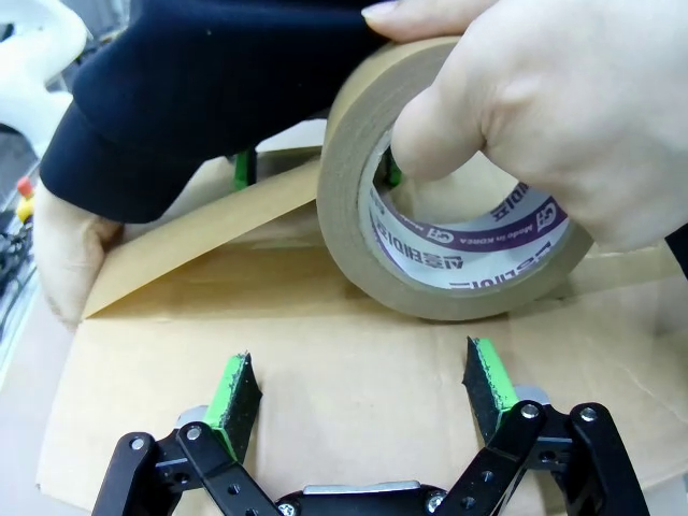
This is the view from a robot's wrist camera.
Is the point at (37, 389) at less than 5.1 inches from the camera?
No.
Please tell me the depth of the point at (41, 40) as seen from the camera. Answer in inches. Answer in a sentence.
The camera is separated from the point at (41, 40) by 15.8 inches.
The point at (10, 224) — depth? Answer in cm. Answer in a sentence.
Along the camera's viewing axis, the point at (10, 224) is 65.3 centimetres out.
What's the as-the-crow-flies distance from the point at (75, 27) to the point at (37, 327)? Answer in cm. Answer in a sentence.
The segment joining the point at (75, 27) and the point at (37, 327) has a length of 56.0 centimetres.
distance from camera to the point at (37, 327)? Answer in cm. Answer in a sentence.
Measured from the camera, the point at (37, 327) is 31.8 centimetres away.
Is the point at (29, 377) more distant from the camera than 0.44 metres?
No.
